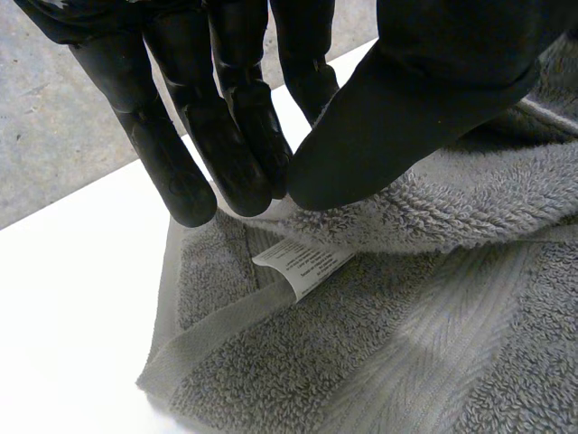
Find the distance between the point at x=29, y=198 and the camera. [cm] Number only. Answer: 51.3
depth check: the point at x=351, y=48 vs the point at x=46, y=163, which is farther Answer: point at x=351, y=48
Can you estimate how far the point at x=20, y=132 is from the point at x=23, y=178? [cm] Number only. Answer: 6.5
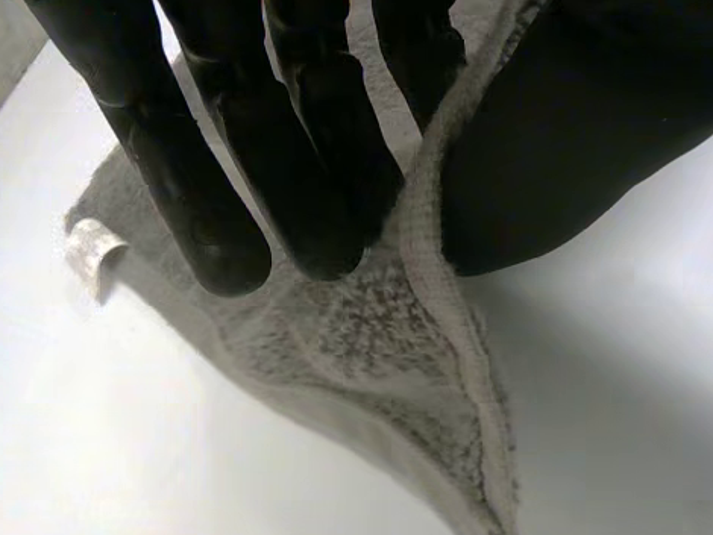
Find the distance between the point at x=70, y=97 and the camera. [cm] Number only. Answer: 56.7
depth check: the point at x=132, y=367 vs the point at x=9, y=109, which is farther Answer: point at x=9, y=109
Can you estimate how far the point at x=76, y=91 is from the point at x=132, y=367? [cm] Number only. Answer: 34.4
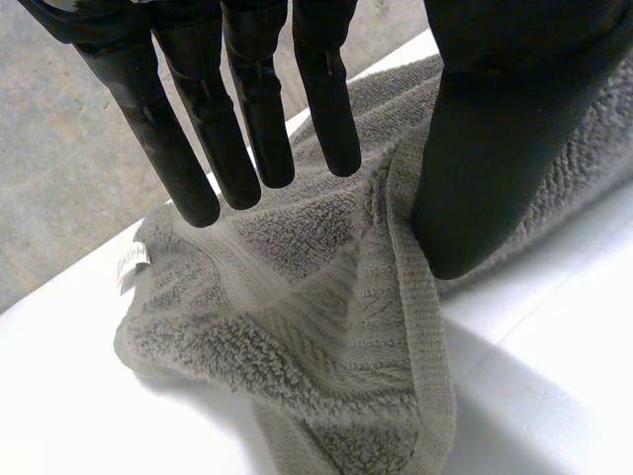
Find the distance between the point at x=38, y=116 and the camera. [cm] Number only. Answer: 49.5
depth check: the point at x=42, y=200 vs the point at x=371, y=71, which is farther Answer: point at x=371, y=71
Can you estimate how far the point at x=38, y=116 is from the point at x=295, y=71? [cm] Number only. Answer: 36.5
